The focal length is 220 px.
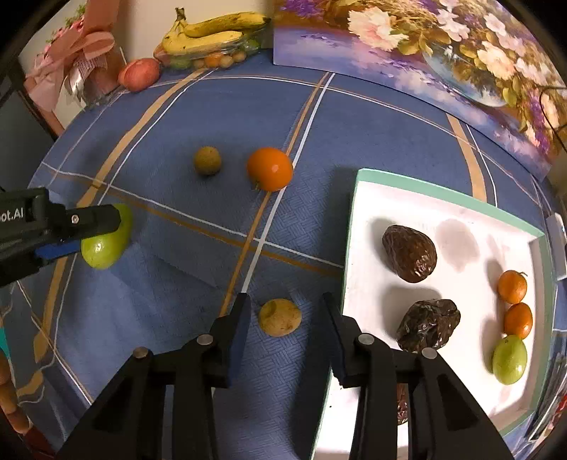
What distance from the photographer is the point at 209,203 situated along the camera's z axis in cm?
17.1

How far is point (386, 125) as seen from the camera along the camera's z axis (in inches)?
7.84

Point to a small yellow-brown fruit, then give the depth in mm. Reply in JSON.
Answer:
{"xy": [279, 317], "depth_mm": 122}

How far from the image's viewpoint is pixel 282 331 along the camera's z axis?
12.2cm

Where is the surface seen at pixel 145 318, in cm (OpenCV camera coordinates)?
(-10.7, 5.9, 13.8)

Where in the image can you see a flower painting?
[443,46]

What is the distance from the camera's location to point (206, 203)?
0.172 meters

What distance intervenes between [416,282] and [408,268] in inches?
0.60

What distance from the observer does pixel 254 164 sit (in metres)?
0.152

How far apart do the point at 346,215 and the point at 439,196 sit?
8.7 centimetres

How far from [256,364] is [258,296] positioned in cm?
4.8

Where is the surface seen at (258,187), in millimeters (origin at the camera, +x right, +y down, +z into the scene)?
(-19, -43, 163)

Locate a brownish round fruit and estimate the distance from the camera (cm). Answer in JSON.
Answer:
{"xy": [207, 160], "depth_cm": 16.9}

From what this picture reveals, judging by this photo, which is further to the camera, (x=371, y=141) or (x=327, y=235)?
(x=371, y=141)

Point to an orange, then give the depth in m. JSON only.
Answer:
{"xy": [270, 168], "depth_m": 0.149}

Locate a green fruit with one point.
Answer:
[509, 359]

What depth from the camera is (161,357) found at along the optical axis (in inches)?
2.64

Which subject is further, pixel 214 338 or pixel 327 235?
pixel 327 235

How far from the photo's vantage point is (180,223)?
166mm

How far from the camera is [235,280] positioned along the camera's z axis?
14.9cm

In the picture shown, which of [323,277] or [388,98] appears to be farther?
[388,98]

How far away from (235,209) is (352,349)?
0.439ft
